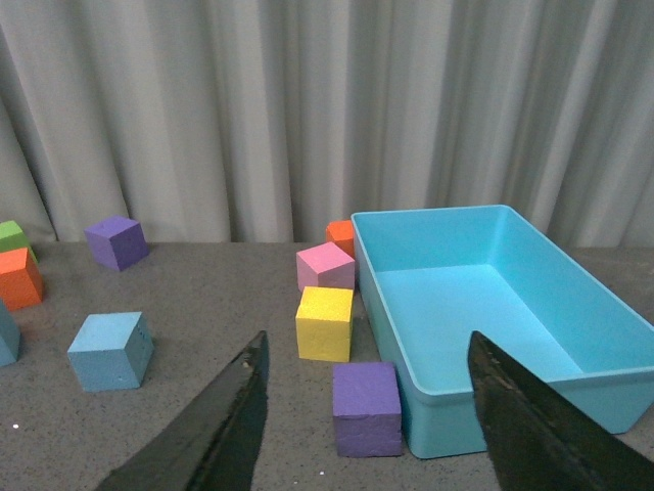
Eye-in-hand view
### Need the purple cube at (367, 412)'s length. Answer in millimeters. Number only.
81

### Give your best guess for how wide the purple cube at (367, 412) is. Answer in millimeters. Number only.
56

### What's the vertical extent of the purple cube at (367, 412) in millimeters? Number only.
61

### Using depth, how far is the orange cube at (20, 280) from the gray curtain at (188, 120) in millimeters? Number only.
322

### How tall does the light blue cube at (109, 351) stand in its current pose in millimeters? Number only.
61

